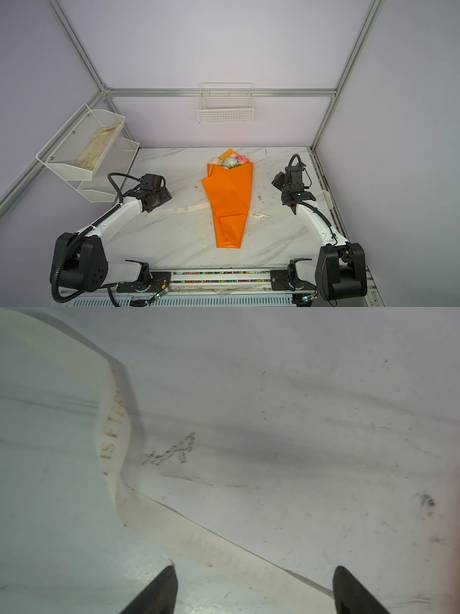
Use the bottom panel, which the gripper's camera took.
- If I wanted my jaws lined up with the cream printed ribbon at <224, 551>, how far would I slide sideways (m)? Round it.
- In the left-right direction, the cream printed ribbon at <224, 551> is displaced from the claw by 0.03 m left.
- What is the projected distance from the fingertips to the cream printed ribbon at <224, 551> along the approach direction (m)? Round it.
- The forward offset of the cream printed ribbon at <224, 551> from the gripper's fingertips along the approach axis is 0.06 m.
